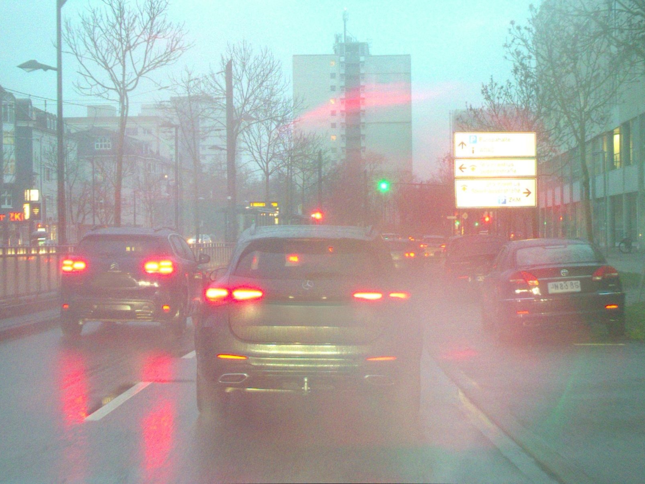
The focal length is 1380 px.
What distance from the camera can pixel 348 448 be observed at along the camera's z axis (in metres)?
10.4

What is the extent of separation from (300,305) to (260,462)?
47.4 inches

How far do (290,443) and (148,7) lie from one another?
84.0ft

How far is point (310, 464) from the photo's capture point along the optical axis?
1034 centimetres

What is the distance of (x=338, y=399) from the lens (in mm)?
10420

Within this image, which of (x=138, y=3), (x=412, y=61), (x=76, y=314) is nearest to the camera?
(x=76, y=314)

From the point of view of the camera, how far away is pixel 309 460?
10310 mm

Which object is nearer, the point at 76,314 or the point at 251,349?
the point at 251,349

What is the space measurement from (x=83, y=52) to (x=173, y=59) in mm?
2820

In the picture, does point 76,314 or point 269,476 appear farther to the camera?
point 76,314

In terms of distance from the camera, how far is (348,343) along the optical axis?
10.4 meters

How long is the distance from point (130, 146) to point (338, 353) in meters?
25.1

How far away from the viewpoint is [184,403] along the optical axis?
10564 mm

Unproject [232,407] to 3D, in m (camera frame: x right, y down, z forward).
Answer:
(-0.67, 1.23, 10.37)

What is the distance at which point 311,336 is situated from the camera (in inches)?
411

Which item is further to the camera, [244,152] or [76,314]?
[76,314]

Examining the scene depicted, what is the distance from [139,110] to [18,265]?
484 inches

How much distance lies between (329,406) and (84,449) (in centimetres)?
184

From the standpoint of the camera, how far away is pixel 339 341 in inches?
412

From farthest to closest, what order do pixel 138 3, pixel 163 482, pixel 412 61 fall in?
pixel 412 61 > pixel 138 3 > pixel 163 482

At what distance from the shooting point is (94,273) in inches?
781

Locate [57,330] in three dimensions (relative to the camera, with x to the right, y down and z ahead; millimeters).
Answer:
(-3792, 1253, 19793)

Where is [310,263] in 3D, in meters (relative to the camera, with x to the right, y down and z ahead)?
(-0.09, 0.16, 10.47)
